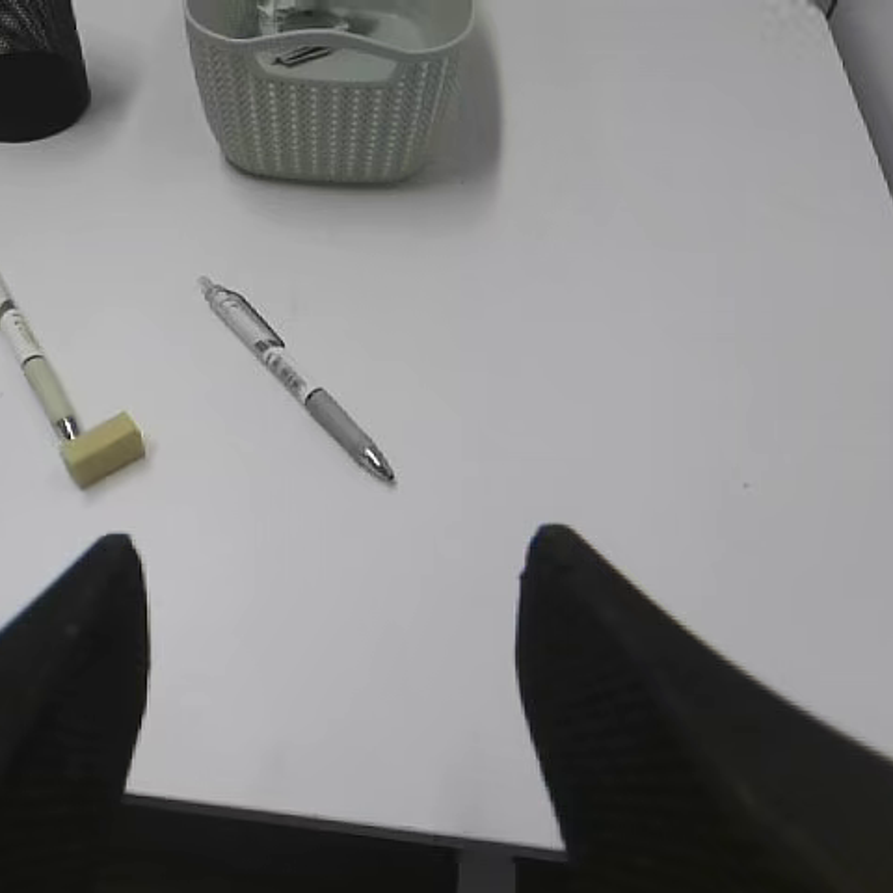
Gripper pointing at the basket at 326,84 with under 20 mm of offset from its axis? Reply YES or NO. NO
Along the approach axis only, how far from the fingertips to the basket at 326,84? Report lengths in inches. about 14.3 in
